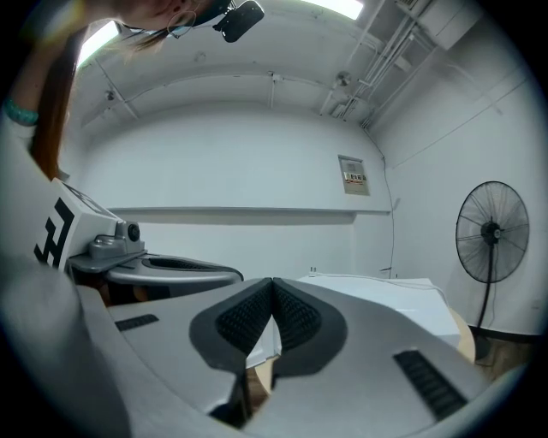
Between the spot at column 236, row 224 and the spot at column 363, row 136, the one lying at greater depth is the spot at column 363, row 136.
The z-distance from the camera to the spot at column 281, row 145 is 1.39 meters.
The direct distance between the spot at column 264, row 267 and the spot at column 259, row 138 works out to 1.44 meters.
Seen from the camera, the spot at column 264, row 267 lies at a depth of 1.25 meters.
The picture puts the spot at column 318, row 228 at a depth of 1.42 meters.
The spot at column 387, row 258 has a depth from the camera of 1.36 meters.
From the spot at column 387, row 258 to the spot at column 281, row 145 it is 2.01 meters.
